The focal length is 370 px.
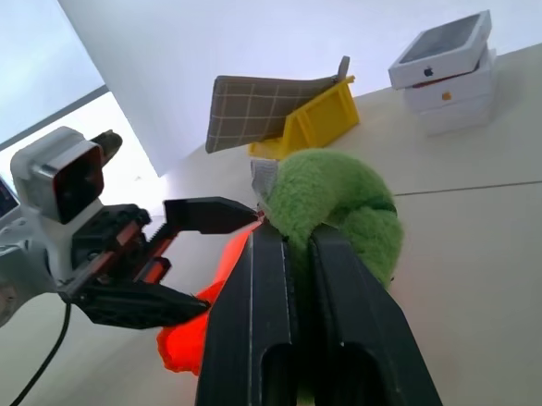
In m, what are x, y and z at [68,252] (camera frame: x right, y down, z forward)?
(-0.126, 0.031, 0.224)

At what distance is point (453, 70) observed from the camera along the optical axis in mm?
431

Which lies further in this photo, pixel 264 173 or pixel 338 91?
pixel 338 91

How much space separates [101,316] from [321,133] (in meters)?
0.453

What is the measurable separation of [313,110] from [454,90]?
19.7 centimetres

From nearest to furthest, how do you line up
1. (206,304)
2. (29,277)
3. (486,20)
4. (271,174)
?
(271,174) → (206,304) → (29,277) → (486,20)

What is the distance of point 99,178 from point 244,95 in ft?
1.065

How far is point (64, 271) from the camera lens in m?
0.224

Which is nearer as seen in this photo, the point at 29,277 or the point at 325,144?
the point at 29,277

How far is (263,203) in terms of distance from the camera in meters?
0.089

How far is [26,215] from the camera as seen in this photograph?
0.214 meters

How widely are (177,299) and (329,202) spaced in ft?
0.399

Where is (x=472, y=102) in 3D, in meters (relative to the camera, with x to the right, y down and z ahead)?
(0.233, -0.117, 0.429)

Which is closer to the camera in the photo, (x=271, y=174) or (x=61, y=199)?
(x=271, y=174)

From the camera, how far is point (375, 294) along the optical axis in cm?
6.6

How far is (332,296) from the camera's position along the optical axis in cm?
6.4

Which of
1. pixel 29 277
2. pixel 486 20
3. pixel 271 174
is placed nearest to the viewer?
pixel 271 174

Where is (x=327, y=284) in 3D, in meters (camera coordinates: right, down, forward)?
(0.010, 0.015, 0.067)

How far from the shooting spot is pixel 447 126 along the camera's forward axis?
452 mm

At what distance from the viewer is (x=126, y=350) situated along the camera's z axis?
1.149 ft

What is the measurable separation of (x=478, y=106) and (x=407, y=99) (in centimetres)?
8.0

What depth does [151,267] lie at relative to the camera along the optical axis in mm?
239

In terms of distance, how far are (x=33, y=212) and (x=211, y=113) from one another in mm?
341
